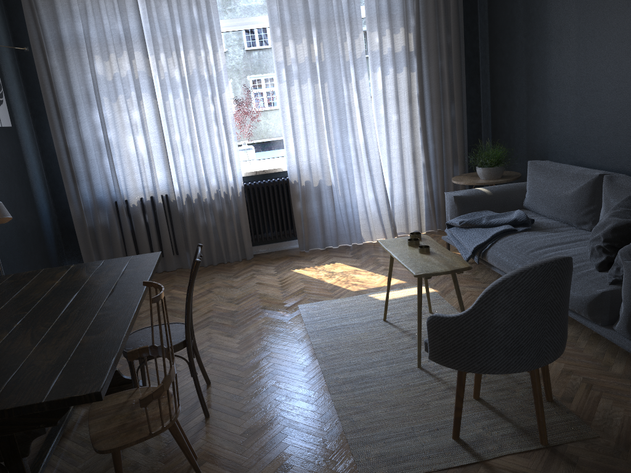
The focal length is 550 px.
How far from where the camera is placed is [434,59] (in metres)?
5.16

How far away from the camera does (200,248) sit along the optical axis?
2.71 meters

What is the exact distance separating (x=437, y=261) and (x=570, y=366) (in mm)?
850

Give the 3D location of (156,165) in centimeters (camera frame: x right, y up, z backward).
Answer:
(-147, 73, -506)

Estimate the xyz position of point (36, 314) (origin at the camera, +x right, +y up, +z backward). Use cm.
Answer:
(-118, -29, -232)

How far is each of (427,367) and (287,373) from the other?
77 centimetres

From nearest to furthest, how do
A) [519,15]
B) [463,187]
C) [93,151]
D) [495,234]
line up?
[495,234] < [519,15] < [93,151] < [463,187]

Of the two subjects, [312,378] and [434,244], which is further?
[434,244]

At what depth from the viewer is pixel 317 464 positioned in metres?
2.29

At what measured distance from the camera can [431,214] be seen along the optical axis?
5.55 m

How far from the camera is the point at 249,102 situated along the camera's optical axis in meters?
4.99

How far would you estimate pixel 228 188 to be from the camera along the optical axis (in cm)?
513

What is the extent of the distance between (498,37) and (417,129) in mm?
1087

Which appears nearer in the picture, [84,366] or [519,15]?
[84,366]

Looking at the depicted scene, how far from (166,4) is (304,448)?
397 centimetres

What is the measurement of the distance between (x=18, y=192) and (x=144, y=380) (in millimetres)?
2368

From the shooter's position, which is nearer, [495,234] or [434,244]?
[434,244]

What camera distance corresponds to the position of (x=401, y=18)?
5.06 metres

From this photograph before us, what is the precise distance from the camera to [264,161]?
5536mm

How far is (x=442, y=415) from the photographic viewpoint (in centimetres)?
251

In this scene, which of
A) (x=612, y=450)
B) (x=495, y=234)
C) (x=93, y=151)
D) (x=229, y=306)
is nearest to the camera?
(x=612, y=450)

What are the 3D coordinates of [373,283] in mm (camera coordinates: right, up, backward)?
(460, -303, -4313)

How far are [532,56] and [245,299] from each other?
3096mm
